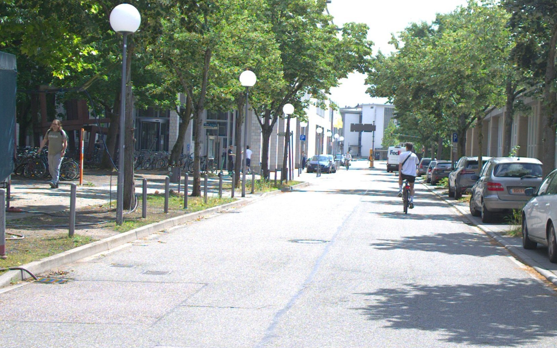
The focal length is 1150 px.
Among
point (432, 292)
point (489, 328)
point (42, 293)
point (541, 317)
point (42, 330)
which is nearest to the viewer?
point (42, 330)

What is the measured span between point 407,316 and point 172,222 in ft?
37.8

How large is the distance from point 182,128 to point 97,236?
187 ft

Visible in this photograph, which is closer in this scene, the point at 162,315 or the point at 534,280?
the point at 162,315

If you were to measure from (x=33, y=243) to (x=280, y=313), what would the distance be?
6.08 meters

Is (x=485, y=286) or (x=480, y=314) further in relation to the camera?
(x=485, y=286)

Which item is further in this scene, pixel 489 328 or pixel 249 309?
pixel 249 309

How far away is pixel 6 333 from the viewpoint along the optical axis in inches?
387

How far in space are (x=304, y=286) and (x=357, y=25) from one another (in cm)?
3806

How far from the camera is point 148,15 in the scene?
73.4ft

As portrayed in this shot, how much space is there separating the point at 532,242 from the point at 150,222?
7117 millimetres

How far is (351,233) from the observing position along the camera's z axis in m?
23.1

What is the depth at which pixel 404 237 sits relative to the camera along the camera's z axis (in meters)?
22.7

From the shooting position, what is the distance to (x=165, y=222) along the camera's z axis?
22.2 m

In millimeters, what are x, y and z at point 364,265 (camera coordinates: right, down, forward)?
(1242, 1314, 16661)

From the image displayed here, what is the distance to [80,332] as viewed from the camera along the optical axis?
994 cm

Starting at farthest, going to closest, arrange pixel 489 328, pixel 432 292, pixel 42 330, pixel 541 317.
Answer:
pixel 432 292 > pixel 541 317 > pixel 489 328 > pixel 42 330

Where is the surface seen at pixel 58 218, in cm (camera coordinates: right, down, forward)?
(-414, 84, 2153)

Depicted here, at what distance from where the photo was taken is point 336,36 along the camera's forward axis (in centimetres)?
5135

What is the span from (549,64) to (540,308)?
1237 cm

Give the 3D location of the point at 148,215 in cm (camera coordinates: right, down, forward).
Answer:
(-268, 85, 2359)

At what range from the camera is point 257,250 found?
18.3 m

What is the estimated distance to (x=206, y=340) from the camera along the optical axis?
9.68 metres
